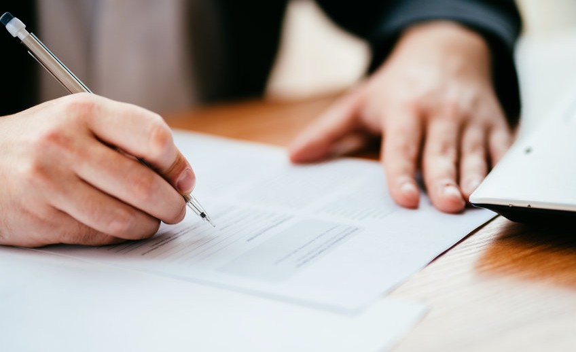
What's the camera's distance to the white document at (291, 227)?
48cm
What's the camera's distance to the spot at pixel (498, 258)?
43cm
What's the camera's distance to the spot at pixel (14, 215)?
45cm
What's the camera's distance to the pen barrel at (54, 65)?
46cm
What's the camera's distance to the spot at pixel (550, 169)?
46cm
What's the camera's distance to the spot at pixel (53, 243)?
46cm
